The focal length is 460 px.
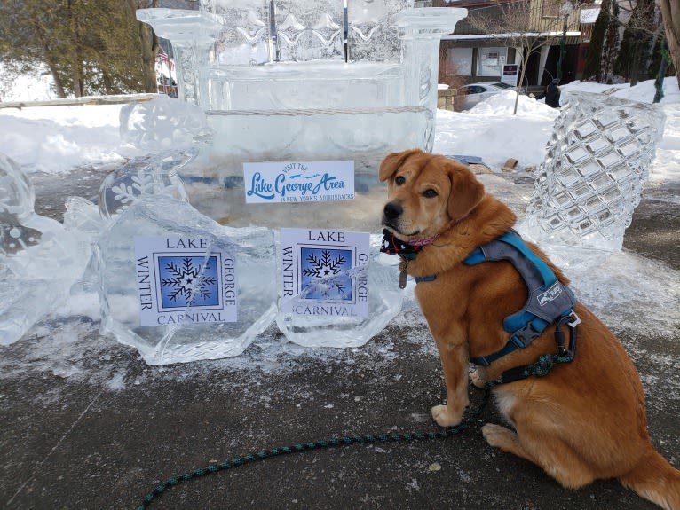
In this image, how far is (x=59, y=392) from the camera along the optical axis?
243 centimetres

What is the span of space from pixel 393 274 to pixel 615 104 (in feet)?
7.10

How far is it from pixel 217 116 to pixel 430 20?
2325mm

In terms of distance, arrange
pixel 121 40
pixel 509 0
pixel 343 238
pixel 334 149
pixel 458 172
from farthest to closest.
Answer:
pixel 509 0 → pixel 121 40 → pixel 334 149 → pixel 343 238 → pixel 458 172

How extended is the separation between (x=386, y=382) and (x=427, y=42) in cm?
333

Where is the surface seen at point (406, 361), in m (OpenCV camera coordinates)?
(0.39, 0.63, 2.70)

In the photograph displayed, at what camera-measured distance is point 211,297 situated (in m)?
2.70

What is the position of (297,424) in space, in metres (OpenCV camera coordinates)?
(-0.20, 0.82, 2.21)

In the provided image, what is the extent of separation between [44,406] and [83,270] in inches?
40.6

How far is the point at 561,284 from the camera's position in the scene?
195 centimetres

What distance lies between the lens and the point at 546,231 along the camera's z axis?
156 inches

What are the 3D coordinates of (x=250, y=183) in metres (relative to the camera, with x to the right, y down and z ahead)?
(-0.59, -0.48, 3.03)

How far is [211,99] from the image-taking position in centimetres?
467

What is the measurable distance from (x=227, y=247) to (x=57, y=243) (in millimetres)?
1217

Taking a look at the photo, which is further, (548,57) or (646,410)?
(548,57)

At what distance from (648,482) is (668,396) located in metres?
0.89

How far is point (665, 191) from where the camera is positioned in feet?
20.3

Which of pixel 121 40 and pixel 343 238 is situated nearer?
pixel 343 238

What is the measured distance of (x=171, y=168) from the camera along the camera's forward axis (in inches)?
113

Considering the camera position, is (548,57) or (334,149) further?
(548,57)

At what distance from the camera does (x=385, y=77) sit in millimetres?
4738

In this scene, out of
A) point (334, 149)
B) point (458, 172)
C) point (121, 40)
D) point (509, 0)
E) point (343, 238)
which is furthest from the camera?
point (509, 0)

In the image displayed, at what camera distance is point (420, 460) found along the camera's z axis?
200cm
